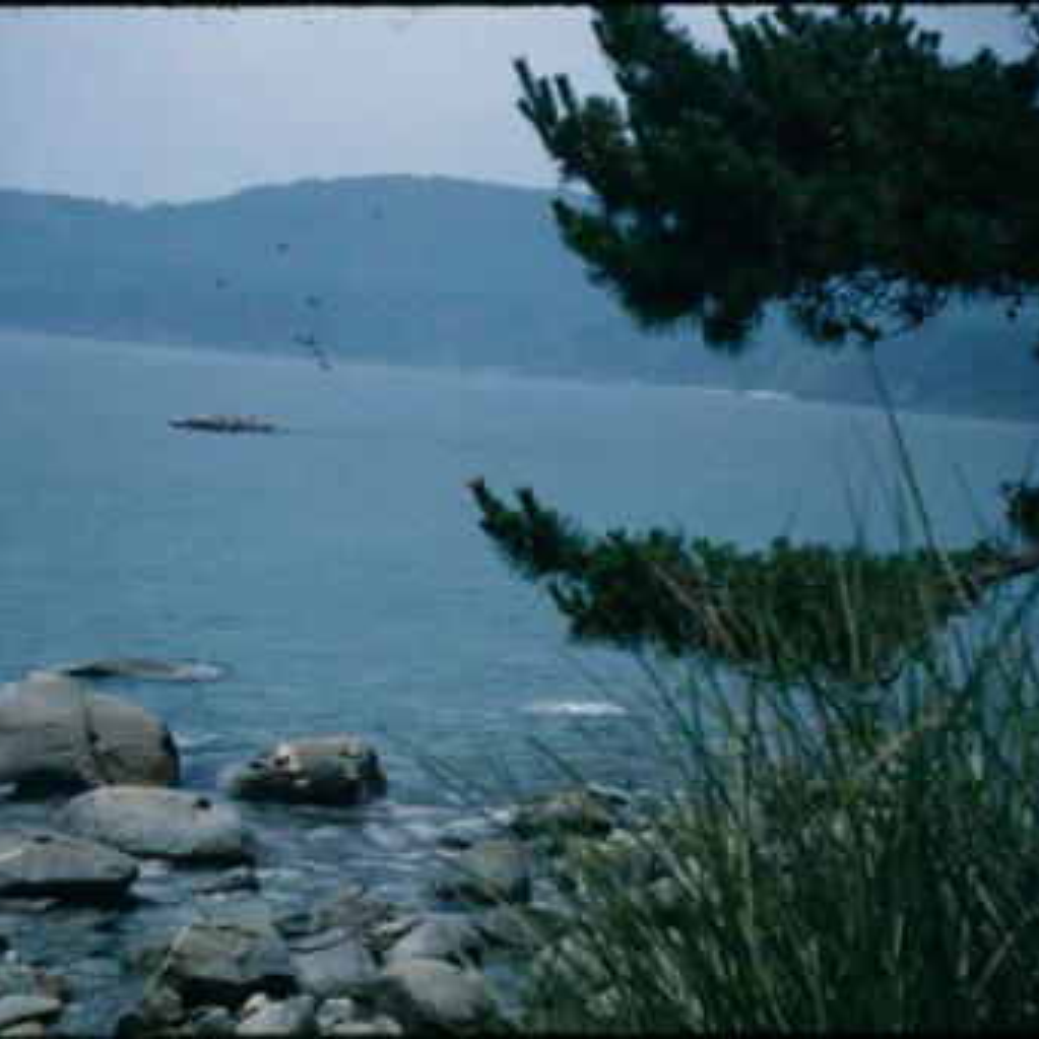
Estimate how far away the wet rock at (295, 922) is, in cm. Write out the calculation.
Edges: (274, 923), (322, 923)
Actual size ≈ 38.0 cm
Apparent size = 322 - 274 = 48 px
Focal length ≈ 1190 px
Depth = focal length * actual size / apparent size = 1190 * 38.0 / 48 = 942.1 cm
